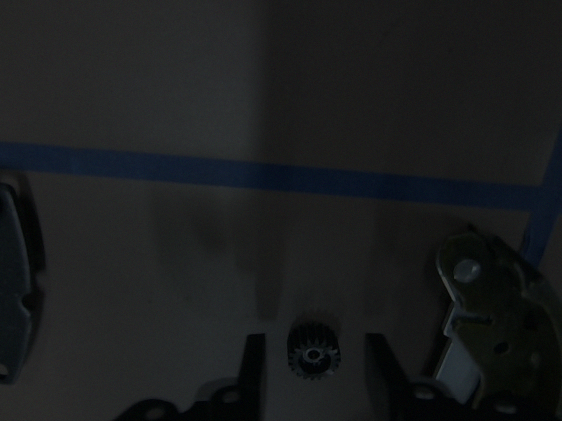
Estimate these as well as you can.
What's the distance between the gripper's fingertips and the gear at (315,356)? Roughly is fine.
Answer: 10mm
